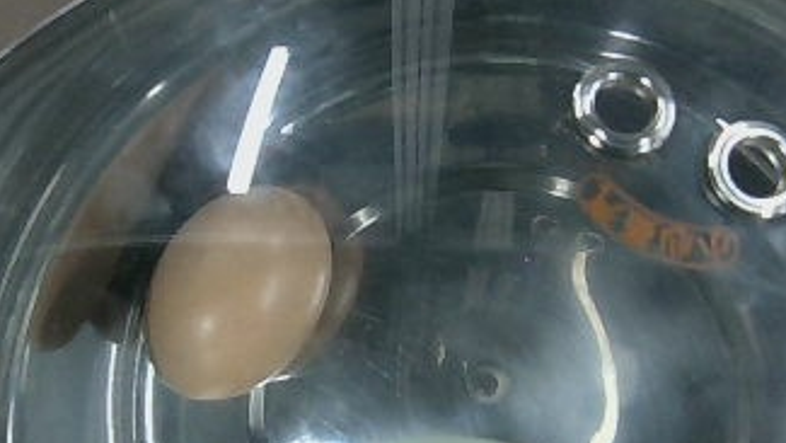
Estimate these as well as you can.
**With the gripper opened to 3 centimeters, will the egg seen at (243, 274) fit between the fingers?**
No.

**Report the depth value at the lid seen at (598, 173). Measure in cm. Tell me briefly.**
Along the camera's viewing axis, the lid seen at (598, 173) is 27.3 centimeters out.

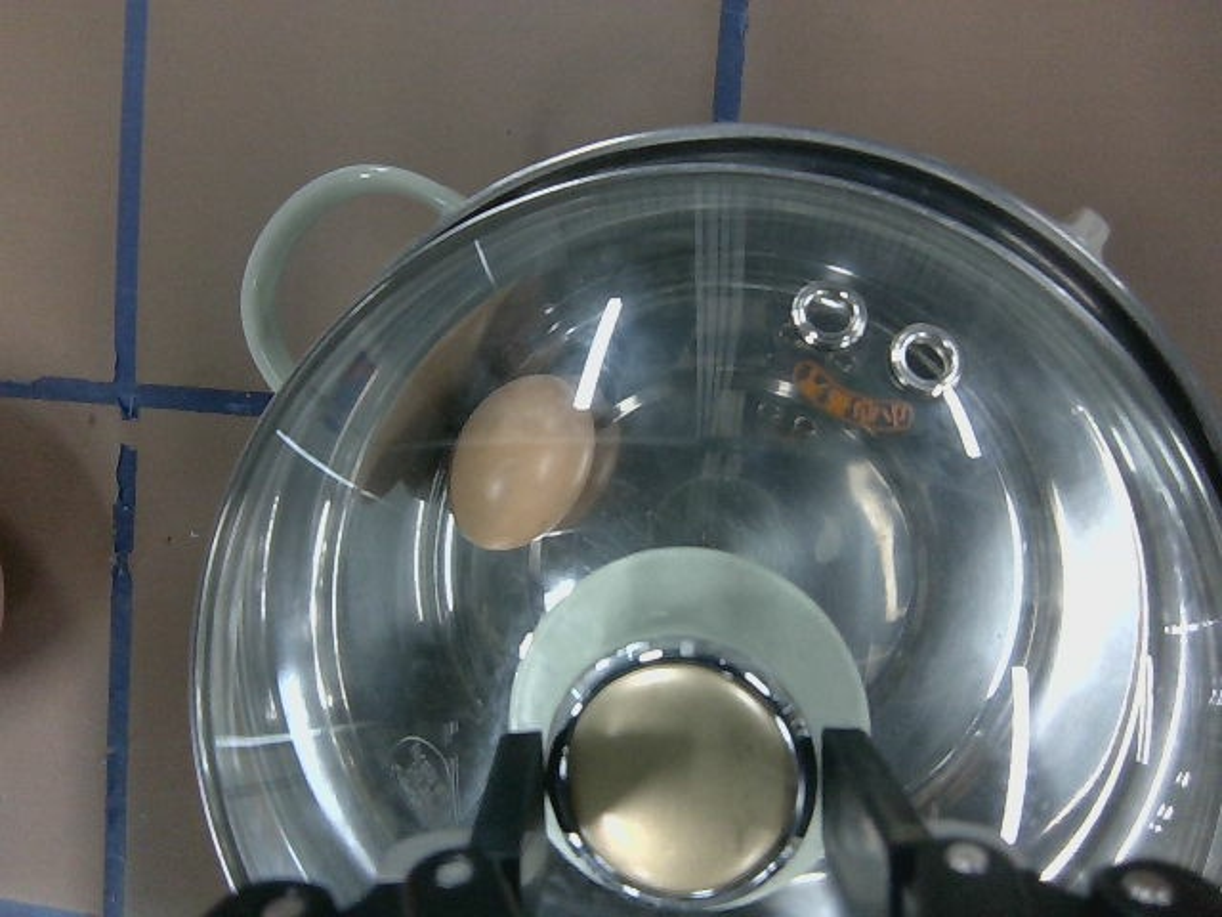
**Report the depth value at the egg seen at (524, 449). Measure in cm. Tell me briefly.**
Along the camera's viewing axis, the egg seen at (524, 449) is 26.9 centimeters out.

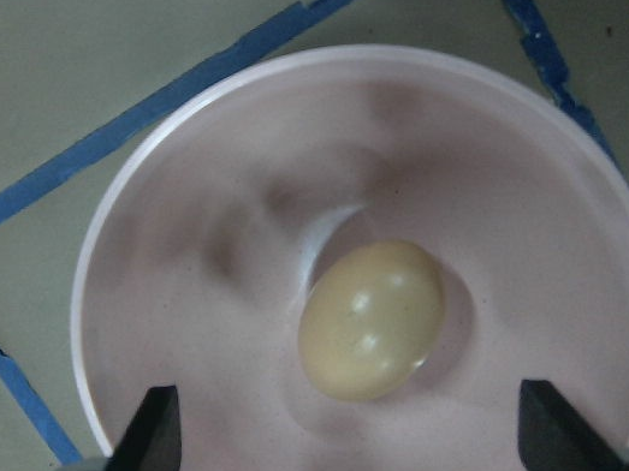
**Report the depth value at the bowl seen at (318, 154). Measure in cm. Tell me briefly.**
Along the camera's viewing axis, the bowl seen at (318, 154) is 18.5 centimeters out.

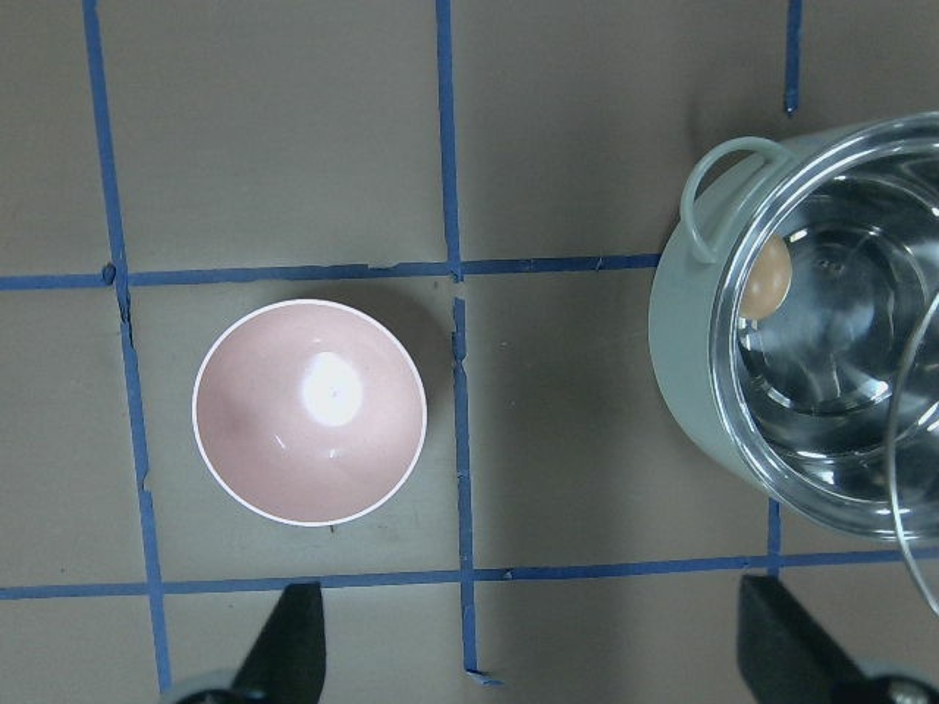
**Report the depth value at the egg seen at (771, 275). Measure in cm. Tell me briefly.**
Along the camera's viewing axis, the egg seen at (771, 275) is 41.8 centimeters out.

